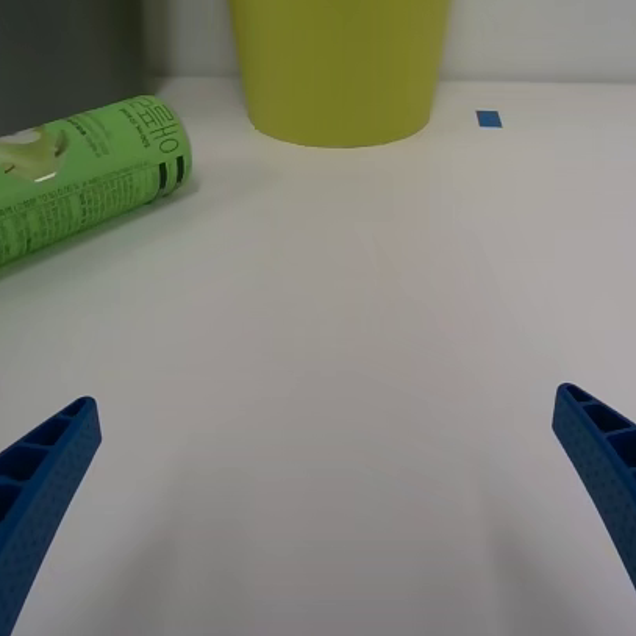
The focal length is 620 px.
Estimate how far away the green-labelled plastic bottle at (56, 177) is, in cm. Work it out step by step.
Physical size ≈ 6.2 cm
Endpoints: (37, 130), (81, 234)
Size in the image = √((81 - 37)² + (234 - 130)²) = 113 px
Depth = focal length · physical size / size in the image = 620 · 6.2 / 113 = 34.0 cm
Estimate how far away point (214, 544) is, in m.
0.200
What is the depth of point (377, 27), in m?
0.422
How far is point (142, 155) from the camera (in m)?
0.357
